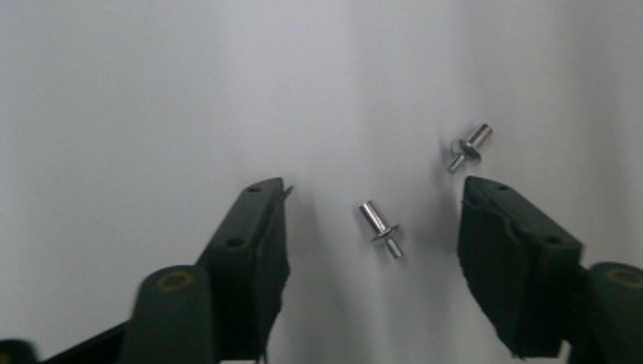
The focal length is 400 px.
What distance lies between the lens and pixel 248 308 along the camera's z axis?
6.5cm

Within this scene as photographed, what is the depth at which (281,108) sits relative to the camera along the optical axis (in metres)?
0.111

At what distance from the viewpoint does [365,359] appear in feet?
0.358

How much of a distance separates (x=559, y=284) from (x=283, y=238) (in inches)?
2.13

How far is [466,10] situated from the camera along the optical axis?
0.357ft

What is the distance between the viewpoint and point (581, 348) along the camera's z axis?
0.059m

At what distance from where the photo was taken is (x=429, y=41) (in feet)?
0.358

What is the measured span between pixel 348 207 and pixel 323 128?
0.023 m

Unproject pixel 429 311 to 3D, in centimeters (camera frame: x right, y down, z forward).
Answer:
(3.0, 3.6, 10.9)

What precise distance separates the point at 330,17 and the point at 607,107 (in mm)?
81

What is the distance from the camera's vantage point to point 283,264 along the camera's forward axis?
8.8cm

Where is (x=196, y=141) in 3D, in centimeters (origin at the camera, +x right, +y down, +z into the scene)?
(-3.4, -1.1, 11.1)

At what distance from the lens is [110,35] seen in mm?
112

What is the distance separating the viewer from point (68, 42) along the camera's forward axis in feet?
0.370

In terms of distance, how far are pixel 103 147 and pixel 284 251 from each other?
0.201 feet

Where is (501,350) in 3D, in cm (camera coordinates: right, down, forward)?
(5.0, 4.7, 10.8)

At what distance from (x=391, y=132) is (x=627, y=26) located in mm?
73

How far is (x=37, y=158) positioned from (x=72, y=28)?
0.122ft
